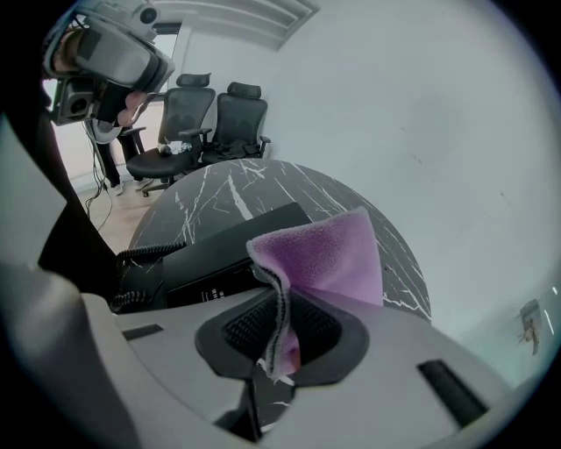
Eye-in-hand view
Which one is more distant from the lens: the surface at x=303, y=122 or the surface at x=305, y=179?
The surface at x=303, y=122.
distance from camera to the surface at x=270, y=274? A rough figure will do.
10 cm.
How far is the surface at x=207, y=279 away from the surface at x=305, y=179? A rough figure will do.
46 cm.
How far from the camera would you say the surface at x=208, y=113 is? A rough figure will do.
104 cm.
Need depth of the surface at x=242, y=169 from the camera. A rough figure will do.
39 cm.
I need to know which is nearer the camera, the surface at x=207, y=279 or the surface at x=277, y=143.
The surface at x=207, y=279.
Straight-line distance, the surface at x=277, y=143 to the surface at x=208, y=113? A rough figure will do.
83 cm.
